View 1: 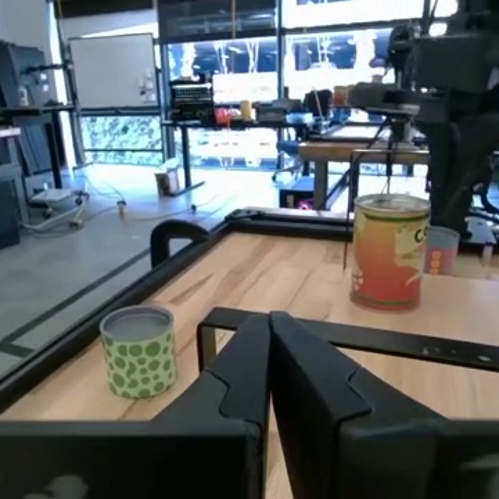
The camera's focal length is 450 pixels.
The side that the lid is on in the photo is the left.
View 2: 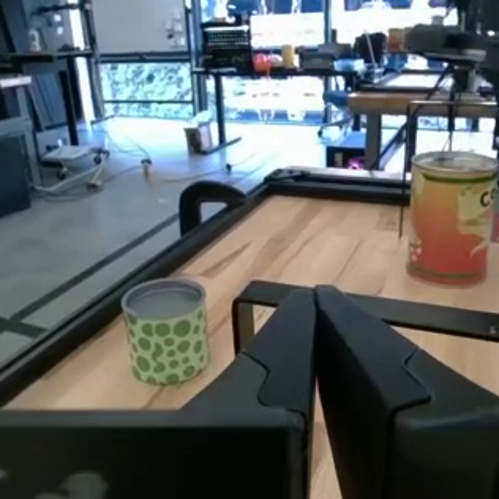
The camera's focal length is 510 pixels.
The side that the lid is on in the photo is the left.
